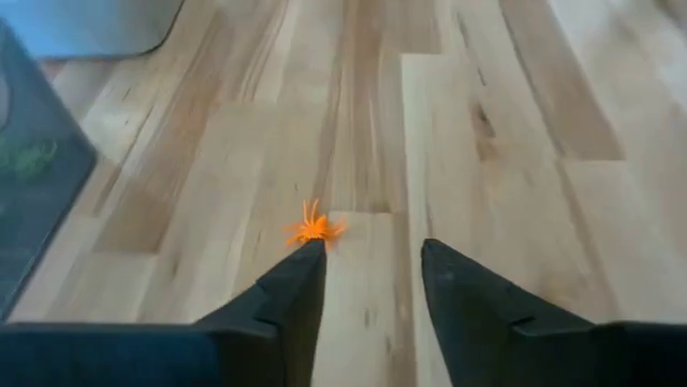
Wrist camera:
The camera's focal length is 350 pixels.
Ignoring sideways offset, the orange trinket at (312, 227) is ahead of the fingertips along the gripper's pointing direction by 76mm.
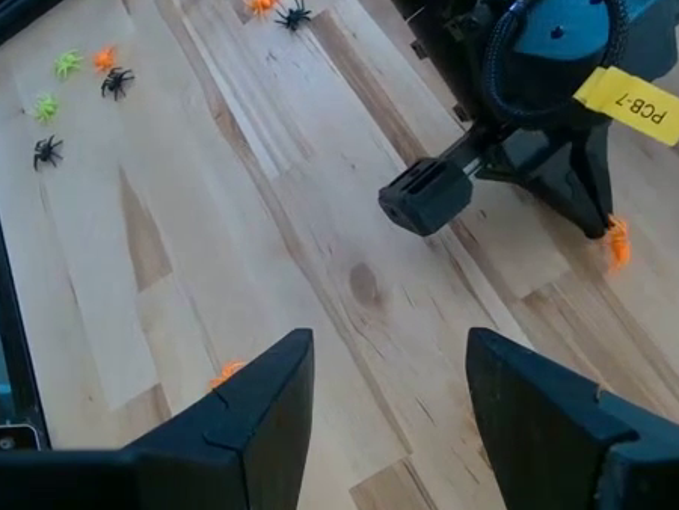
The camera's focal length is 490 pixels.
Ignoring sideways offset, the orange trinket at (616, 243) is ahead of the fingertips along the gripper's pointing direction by 171mm.
